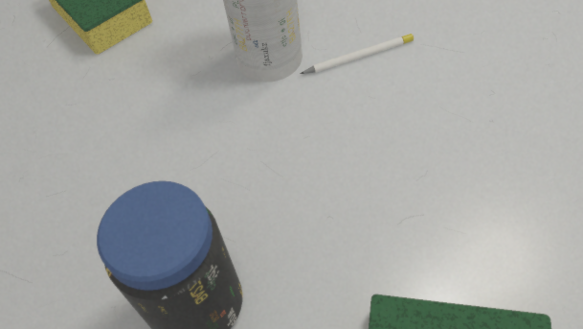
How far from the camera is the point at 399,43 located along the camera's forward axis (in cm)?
52.2

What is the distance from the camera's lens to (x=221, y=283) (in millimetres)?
342

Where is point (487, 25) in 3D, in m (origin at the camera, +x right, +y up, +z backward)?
(0.175, 0.124, -0.532)

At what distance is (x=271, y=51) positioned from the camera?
19.14 inches

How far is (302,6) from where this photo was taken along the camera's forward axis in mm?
568

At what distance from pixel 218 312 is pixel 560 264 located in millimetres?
231

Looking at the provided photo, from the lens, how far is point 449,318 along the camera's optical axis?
0.360m

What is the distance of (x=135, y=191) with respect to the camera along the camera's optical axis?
328mm

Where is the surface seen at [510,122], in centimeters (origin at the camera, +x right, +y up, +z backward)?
(17.3, 3.3, -46.9)

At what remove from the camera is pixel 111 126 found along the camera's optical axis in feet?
1.651

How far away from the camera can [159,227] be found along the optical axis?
31.3cm

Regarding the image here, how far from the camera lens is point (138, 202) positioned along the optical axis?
0.323 m

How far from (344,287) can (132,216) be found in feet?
0.521

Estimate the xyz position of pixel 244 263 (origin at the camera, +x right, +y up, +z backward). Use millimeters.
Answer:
(-34, -71, -419)
